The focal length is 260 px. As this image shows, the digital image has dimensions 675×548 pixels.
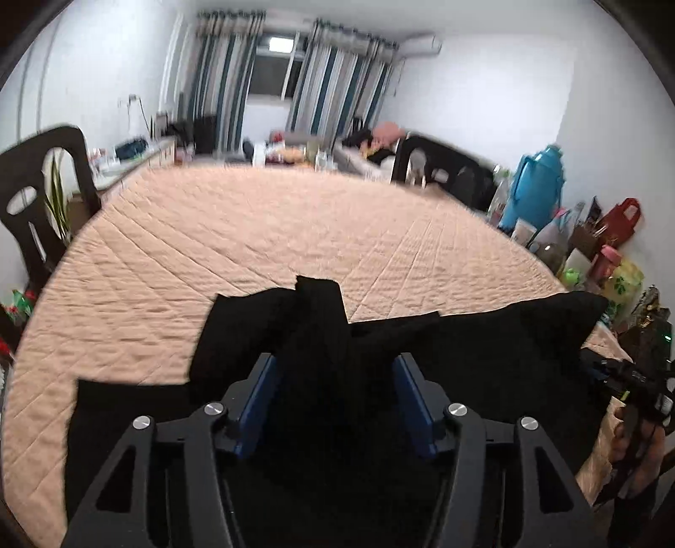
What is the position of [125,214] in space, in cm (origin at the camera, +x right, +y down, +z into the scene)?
(-32.5, -12.0, 29.9)

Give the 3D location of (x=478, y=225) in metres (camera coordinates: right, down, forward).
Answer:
(0.391, -0.176, 0.610)

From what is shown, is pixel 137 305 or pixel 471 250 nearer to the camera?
pixel 137 305

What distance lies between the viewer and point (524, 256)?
1.667 ft

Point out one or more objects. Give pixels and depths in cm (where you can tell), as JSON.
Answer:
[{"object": "window", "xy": [270, 71]}, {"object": "white walls", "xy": [484, 105], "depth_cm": 183.2}]

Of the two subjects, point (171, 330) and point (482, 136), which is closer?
point (171, 330)

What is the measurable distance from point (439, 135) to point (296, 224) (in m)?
3.08

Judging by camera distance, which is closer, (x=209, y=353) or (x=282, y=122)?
(x=209, y=353)

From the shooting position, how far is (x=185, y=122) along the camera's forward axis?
8.070 feet

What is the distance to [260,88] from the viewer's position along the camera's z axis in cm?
294.2

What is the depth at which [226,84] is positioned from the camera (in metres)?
2.68

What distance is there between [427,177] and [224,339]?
818 millimetres

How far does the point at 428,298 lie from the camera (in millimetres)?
306

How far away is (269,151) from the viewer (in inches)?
62.45

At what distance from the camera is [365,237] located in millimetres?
387

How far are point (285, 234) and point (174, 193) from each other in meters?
0.24

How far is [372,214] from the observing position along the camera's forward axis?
0.47m

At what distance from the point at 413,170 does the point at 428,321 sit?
0.68 m
